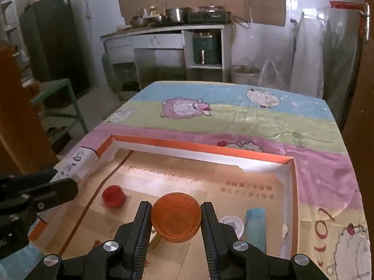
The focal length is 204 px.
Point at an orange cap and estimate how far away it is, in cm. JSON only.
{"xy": [176, 221], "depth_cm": 11.6}
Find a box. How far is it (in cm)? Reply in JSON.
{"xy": [76, 164], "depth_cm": 16.2}
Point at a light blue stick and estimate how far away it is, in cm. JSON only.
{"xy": [255, 227], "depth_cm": 19.9}
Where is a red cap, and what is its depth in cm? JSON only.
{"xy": [113, 196], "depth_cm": 25.1}
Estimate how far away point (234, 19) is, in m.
1.552
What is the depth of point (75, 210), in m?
0.257
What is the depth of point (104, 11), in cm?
196.3
